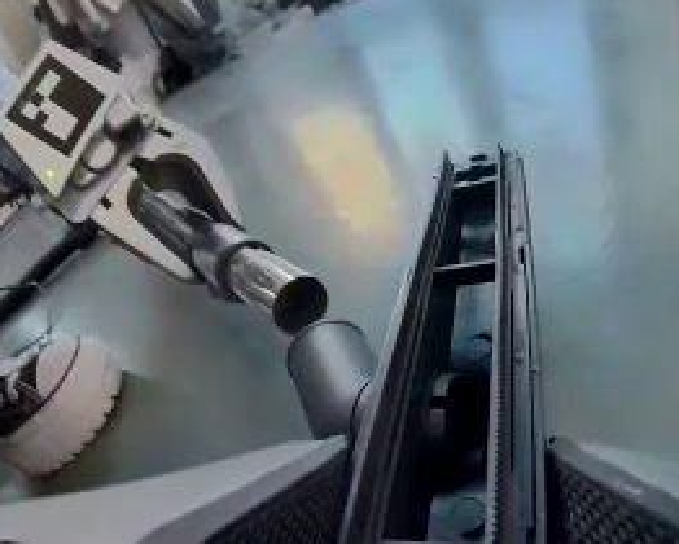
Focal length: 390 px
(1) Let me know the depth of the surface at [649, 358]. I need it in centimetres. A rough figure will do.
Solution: 14 centimetres
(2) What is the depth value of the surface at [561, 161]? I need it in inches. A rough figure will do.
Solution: 10 inches
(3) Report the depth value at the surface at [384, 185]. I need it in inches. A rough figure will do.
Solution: 14 inches
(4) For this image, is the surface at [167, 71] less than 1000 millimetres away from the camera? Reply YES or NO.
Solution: NO
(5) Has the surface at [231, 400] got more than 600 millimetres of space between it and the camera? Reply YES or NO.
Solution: NO
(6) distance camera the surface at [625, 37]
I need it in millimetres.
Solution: 358 millimetres
